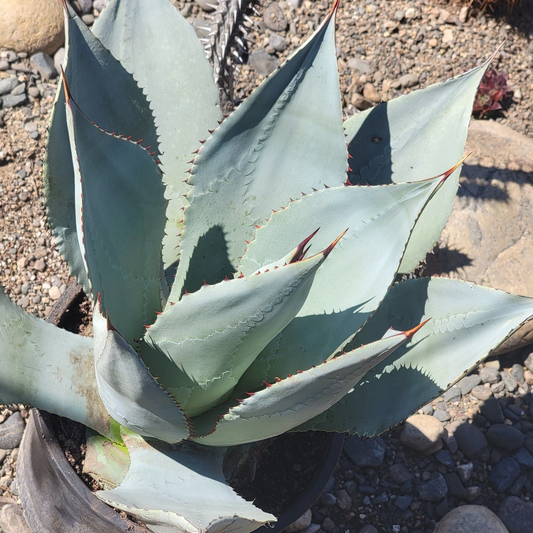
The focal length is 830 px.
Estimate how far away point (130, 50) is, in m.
0.669
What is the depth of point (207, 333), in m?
0.557
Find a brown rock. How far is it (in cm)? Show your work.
Position in the image: (422, 433)
Endpoints: (402, 429), (442, 437)
Apparent size = √((442 - 402)² + (437 - 429)²) = 41 px
Physical size ≈ 4.6 cm
Depth = focal length · physical size / apparent size = 830 · 4.6 / 41 = 93.1 cm
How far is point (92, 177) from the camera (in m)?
0.566
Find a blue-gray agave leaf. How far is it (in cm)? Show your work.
Position in the image: (118, 220)
Endpoints: (65, 86), (139, 336)
Apparent size = √((139 - 65)² + (336 - 86)²) = 261 px
Physical size ≈ 18.5 cm
Depth = focal length · physical size / apparent size = 830 · 18.5 / 261 = 58.8 cm
